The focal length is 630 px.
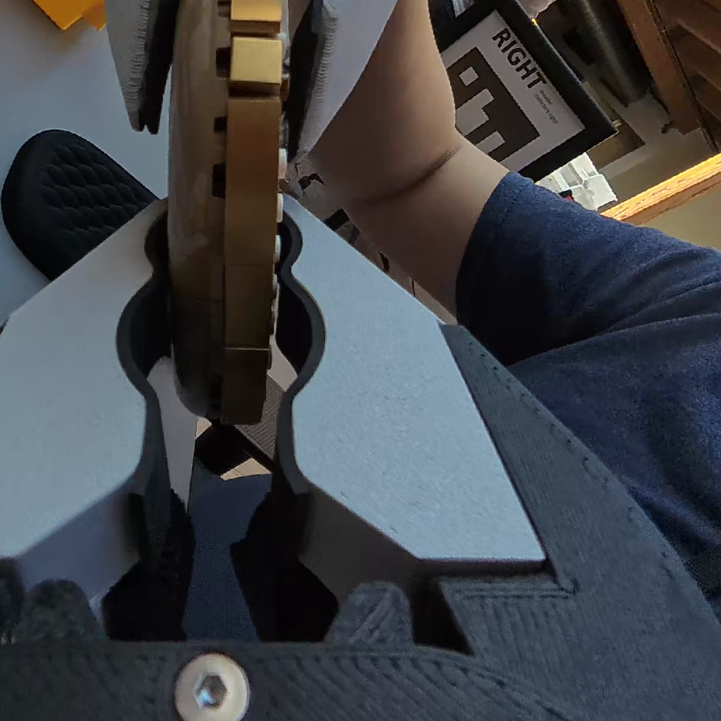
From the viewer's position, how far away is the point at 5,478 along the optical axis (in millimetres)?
68

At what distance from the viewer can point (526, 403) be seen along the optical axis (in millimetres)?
89

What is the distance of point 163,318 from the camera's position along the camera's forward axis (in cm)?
10.5

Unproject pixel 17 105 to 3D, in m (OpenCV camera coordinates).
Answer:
(-0.232, -0.173, 0.369)

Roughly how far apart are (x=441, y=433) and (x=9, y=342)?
61 millimetres

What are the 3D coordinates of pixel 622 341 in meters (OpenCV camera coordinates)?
(0.143, -0.016, 0.393)

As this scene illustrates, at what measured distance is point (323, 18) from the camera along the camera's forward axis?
0.349 feet

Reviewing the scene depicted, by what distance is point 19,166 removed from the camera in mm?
337

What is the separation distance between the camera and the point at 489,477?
7.9 cm

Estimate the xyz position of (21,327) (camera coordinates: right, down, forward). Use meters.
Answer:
(-0.051, -0.005, 0.087)

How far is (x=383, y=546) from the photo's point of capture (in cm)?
7.1

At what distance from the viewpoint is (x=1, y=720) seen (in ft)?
0.162

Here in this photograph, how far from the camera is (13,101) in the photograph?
0.368 metres
